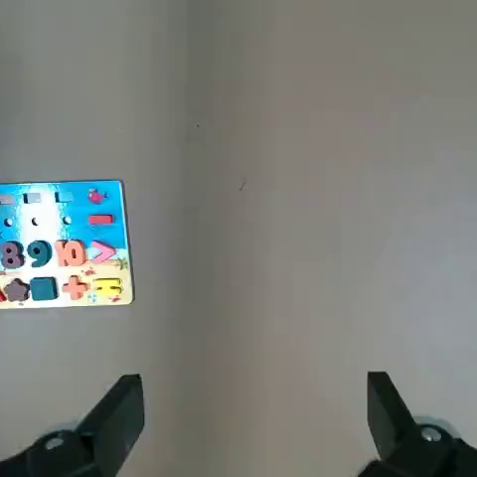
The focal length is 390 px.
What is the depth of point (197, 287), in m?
0.555
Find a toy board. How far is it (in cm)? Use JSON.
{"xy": [45, 243], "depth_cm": 54.3}
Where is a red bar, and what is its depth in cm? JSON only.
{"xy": [97, 219], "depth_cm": 53.8}
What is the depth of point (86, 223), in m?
0.539
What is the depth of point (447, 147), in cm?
51.8
